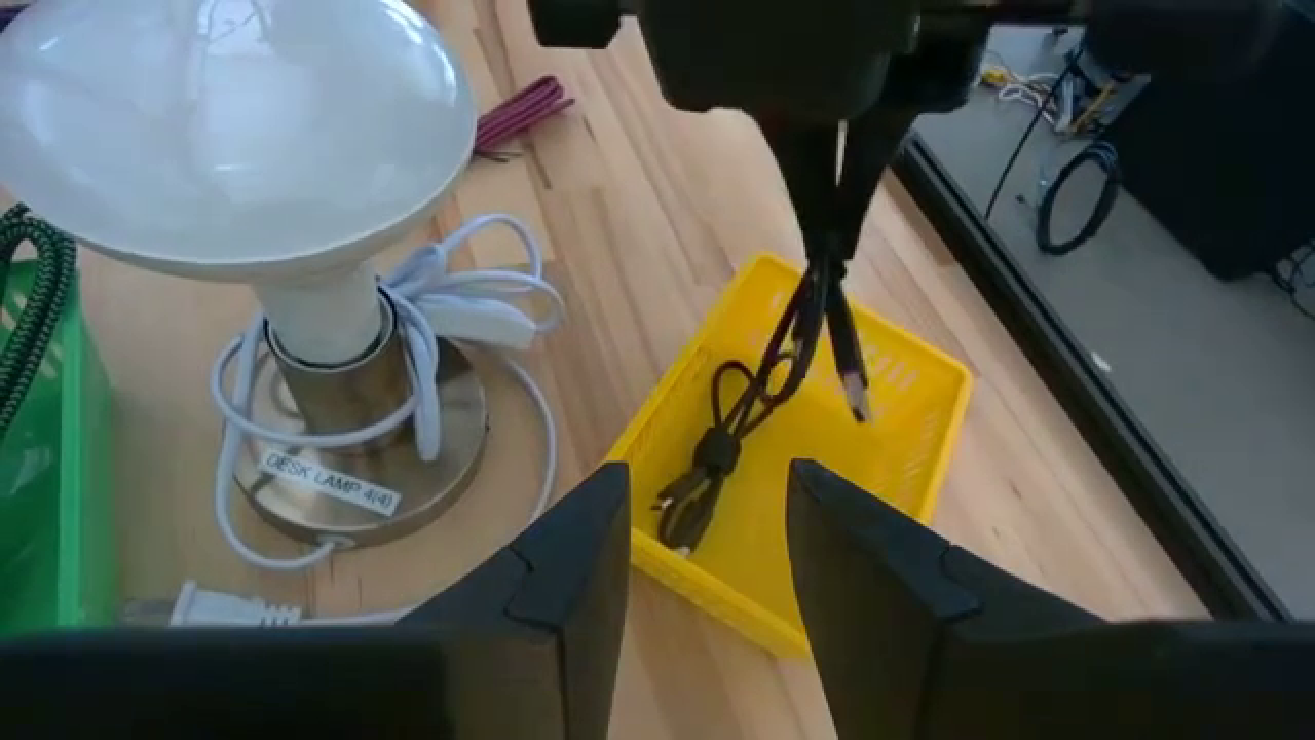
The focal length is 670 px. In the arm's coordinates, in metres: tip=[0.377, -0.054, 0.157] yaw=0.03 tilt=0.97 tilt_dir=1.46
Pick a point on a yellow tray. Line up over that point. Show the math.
Yellow tray: pixel (903, 445)
Spot straight below the gripper: (589, 677)
Error right in the image ≈ 0.139 m
Error up in the image ≈ 0.101 m
Image right, in the arm's axes = (cos(yaw), sin(yaw)) = (cos(0.03), sin(0.03)) = (1.000, 0.030)
Image up, in the arm's axes = (-sin(yaw), cos(yaw)) = (-0.030, 1.000)
Move = error right × image right + error up × image up = 0.139 × (1.000, 0.030) + 0.101 × (-0.030, 1.000) = (0.136, 0.105) m
New position = tip + move = (0.377, -0.054) + (0.136, 0.105) = (0.513, 0.051) m
Distance to move = √(0.136² + 0.105²) = 0.172 m
Already lined up (within 0.02 m)? 0.172 ≥ 0.02, so no
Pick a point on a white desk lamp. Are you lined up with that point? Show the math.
White desk lamp: pixel (227, 103)
Spot straight below the gripper: (589, 677)
Error right in the image ≈ -0.094 m
Error up in the image ≈ 0.067 m
Image right, in the arm's axes = (cos(yaw), sin(yaw)) = (cos(0.03), sin(0.03)) = (1.000, 0.030)
Image up, in the arm's axes = (-sin(yaw), cos(yaw)) = (-0.030, 1.000)
Move = error right × image right + error up × image up = -0.094 × (1.000, 0.030) + 0.067 × (-0.030, 1.000) = (-0.096, 0.064) m
New position = tip + move = (0.377, -0.054) + (-0.096, 0.064) = (0.281, 0.010) m
Distance to move = √((-0.096)² + 0.064²) = 0.115 m
Lined up (within 0.02 m)? 0.115 ≥ 0.02, so no
